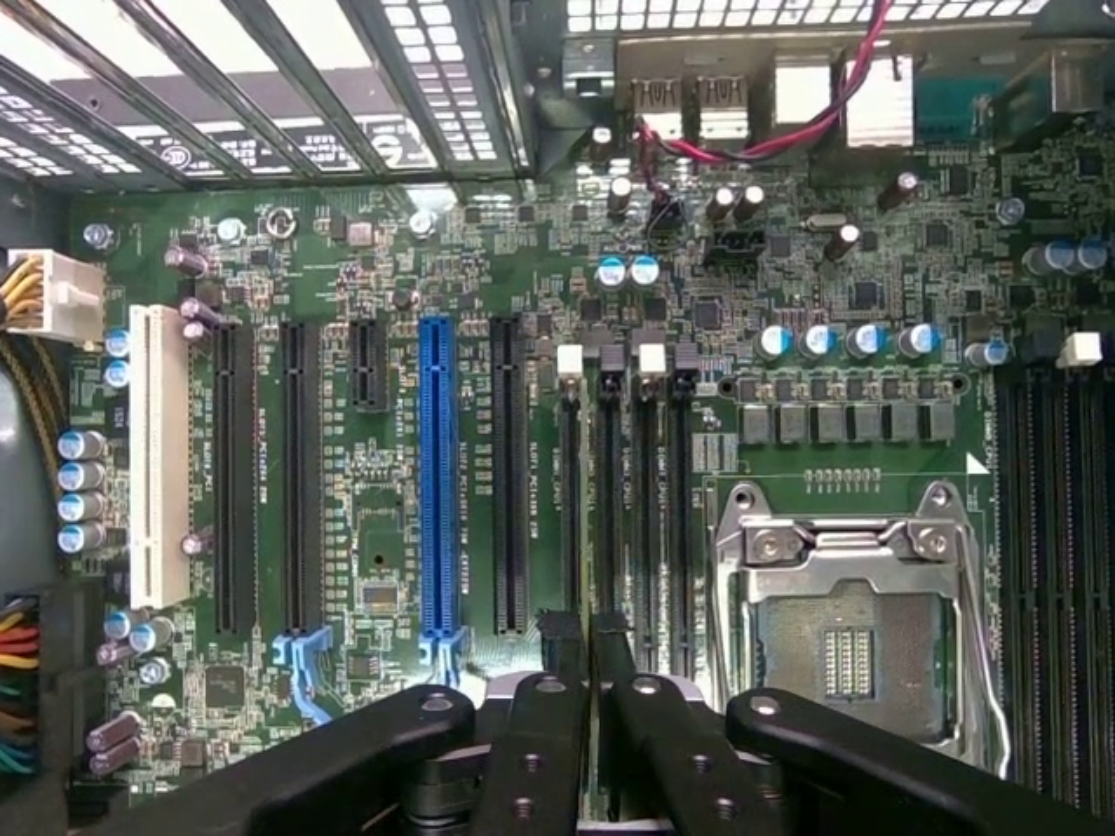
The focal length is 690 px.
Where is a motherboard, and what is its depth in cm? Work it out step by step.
Position in the image: (408, 422)
Edges: (88, 478), (999, 450)
Apparent size = √((999 - 88)² + (478 - 450)²) = 911 px
Actual size ≈ 26.8 cm
Depth = focal length × actual size / apparent size = 690 × 26.8 / 911 = 20.3 cm
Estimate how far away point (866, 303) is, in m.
0.198
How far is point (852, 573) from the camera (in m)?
0.190
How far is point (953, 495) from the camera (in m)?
0.196
